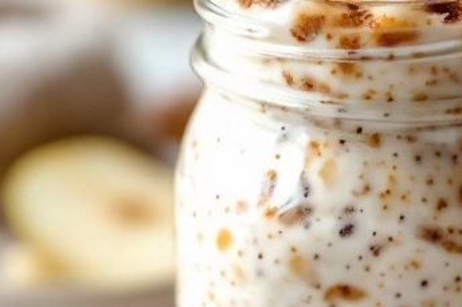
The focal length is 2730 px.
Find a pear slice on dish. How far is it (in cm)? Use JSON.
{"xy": [96, 209], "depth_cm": 66.1}
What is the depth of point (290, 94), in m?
0.444
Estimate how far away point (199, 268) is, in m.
0.463
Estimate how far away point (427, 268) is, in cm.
44.1
